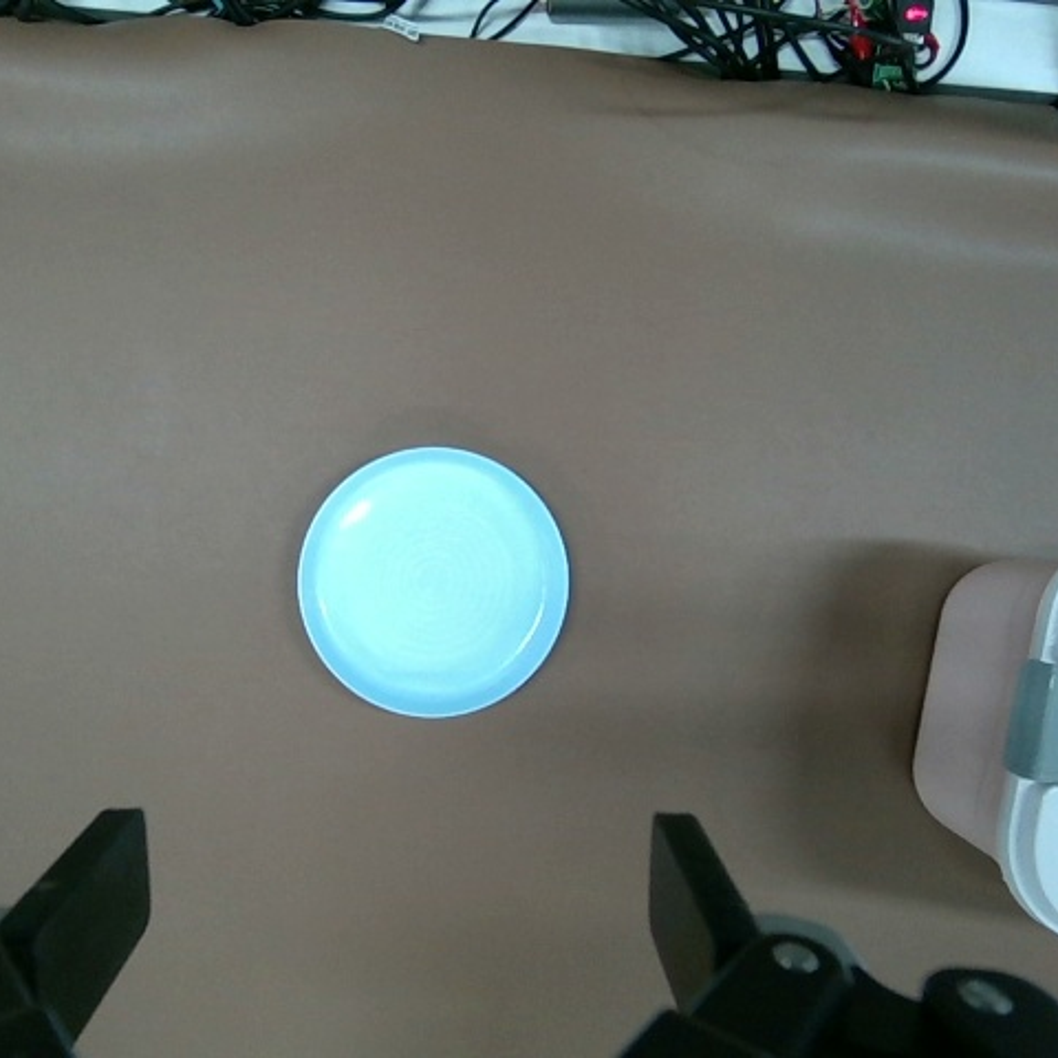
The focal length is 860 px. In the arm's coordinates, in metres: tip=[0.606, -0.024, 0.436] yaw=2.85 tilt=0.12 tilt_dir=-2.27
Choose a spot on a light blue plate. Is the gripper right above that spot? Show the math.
Light blue plate: at (433, 563)
Going straight down, the gripper lands at: (409, 643)
Offset right in the picture ≈ 0.018 m
Offset up in the picture ≈ 0.056 m
Picture right, in the arm's axes = (cos(yaw), sin(yaw)) = (cos(2.85), sin(2.85)) = (-0.958, 0.287)
Picture up, in the arm's axes = (-sin(yaw), cos(yaw)) = (-0.287, -0.958)
Move = offset right * picture right + offset up * picture up = 0.018 * (-0.958, 0.287) + 0.056 * (-0.287, -0.958) = (-0.033, -0.048) m
Goal = tip + move = (0.606, -0.024) + (-0.033, -0.048) = (0.573, -0.072) m
Distance to move = sqrt((-0.033)^2 + (-0.048)^2) = 0.058 m
Lined up (within 0.02 m)? 0.058 >= 0.02, so no
